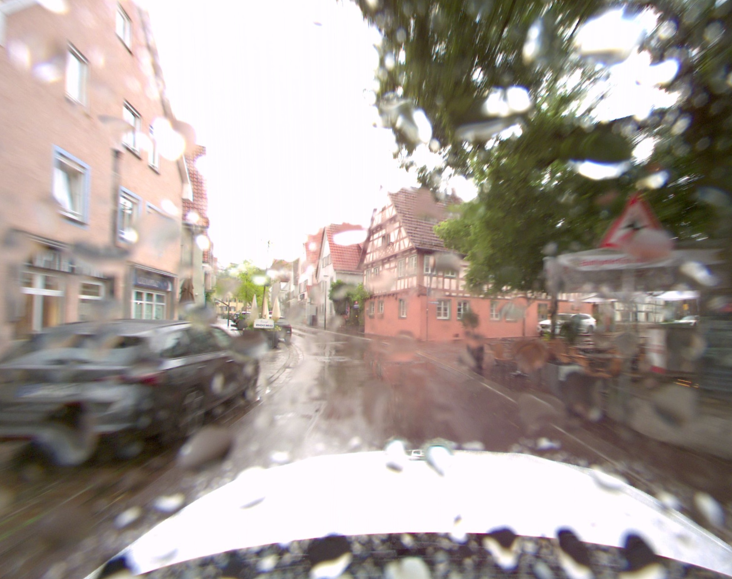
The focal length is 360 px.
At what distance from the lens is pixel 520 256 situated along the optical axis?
437 inches

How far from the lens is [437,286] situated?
21.7m

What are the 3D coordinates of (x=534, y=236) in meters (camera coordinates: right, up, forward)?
(4.69, 1.47, 9.48)

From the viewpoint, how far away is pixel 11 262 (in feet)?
27.5

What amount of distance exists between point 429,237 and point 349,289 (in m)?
13.2

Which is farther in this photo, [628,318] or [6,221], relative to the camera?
[628,318]

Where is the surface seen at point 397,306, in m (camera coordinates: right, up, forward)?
(2.25, -1.14, 23.96)

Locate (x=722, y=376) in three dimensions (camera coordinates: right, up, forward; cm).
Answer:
(409, -97, 355)

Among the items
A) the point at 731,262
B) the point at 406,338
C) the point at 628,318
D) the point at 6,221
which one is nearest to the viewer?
the point at 731,262

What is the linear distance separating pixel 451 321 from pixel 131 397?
19.5 meters

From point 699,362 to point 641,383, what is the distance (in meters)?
0.99

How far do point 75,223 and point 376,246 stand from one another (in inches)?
739

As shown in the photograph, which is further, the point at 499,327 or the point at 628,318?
the point at 499,327

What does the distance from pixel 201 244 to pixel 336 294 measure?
1303 centimetres

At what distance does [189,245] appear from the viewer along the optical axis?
23.2 meters

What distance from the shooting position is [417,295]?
21440mm

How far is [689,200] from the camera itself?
5556 millimetres

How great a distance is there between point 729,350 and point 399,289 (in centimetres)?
2010

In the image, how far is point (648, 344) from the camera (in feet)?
17.3

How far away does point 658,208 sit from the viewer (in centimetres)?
569

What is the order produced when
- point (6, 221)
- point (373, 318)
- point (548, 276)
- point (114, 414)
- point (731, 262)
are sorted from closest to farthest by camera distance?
point (114, 414) → point (731, 262) → point (548, 276) → point (6, 221) → point (373, 318)

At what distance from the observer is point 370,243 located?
1111 inches

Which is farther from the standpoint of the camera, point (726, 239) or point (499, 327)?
point (499, 327)
